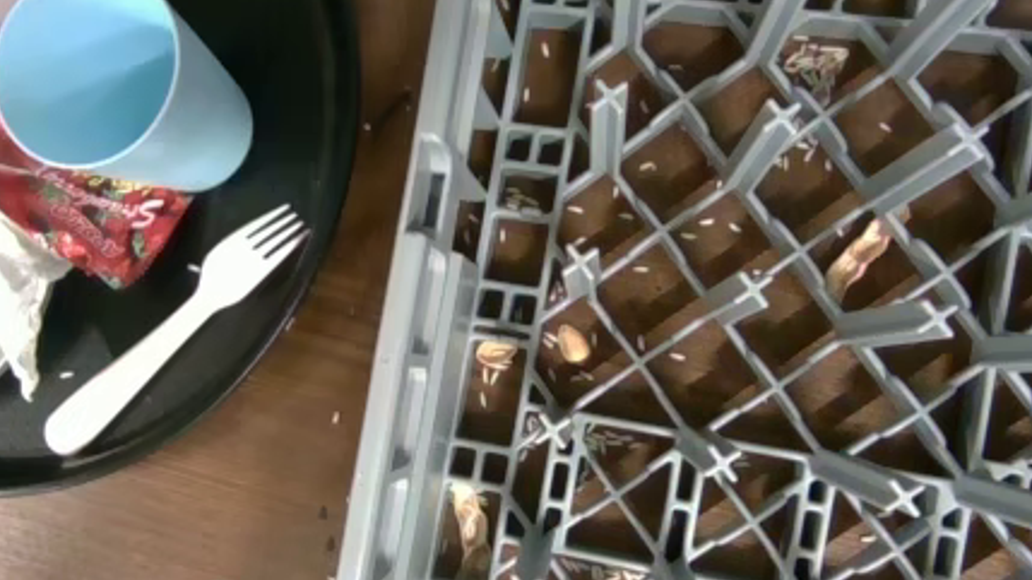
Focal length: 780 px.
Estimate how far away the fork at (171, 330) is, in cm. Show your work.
Actual span ~ 16.0 cm
Endpoints: (52, 450), (291, 211)
Span in the image = sqrt((291 - 52)**2 + (450 - 211)**2) = 338 px
Depth = focal length * actual span / span in the image = 780 * 16.0 / 338 = 36.9 cm
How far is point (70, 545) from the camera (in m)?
0.374
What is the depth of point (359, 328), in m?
0.355
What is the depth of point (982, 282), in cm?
30.5
